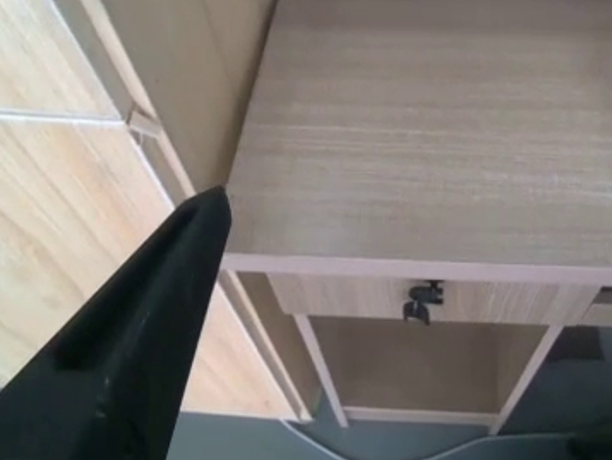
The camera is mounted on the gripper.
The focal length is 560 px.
(1) What distance is there between point 237,416 and point 393,55? Measure in mm. A rough figure will do. Spell it out.
Solution: seven hundred sixty-three millimetres
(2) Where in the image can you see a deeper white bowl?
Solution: deeper white bowl not found
(3) Point to a pale wooden counter.
Solution: 444,98
(4) From this vantage point, how far off is point 150,433? Measure in mm. A rough figure will do. Spell it out.
Solution: ninety-six millimetres
